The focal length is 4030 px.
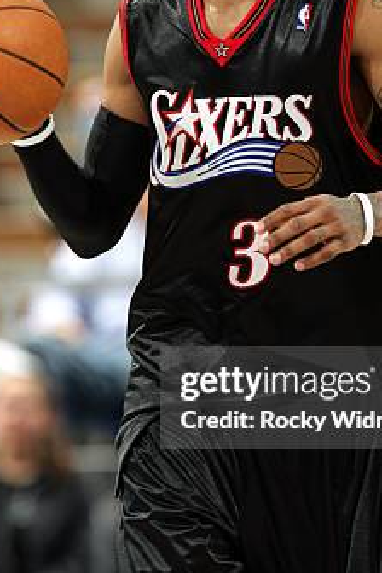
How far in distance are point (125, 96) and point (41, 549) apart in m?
5.71

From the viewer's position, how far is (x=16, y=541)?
1505cm

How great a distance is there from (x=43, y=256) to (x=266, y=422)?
11053mm

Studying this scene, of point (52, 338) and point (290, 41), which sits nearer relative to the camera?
point (290, 41)

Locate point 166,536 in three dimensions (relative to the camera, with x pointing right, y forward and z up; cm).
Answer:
(-5, 885, -55)

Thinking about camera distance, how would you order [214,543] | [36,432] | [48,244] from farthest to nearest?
[48,244]
[36,432]
[214,543]

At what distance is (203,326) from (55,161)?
63 cm

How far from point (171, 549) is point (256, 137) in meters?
0.94

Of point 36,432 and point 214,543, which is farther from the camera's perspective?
point 36,432

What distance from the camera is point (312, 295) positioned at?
9022mm

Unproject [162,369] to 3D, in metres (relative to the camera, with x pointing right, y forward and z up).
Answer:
(-0.06, 9.11, -0.19)

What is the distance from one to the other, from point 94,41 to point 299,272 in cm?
1323

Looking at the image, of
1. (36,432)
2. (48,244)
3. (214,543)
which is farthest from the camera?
(48,244)

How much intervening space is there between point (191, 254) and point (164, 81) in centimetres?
42

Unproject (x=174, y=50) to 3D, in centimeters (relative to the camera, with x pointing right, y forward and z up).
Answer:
(-4, 920, 54)

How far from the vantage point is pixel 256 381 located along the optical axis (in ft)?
29.8

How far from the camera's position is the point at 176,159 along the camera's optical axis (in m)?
9.11

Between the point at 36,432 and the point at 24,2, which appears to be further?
the point at 36,432

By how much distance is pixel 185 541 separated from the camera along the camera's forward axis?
29.0ft

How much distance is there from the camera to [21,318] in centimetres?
1717

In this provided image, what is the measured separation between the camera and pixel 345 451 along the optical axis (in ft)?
29.7

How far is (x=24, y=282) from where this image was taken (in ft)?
62.2

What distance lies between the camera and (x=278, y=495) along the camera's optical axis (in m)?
8.96
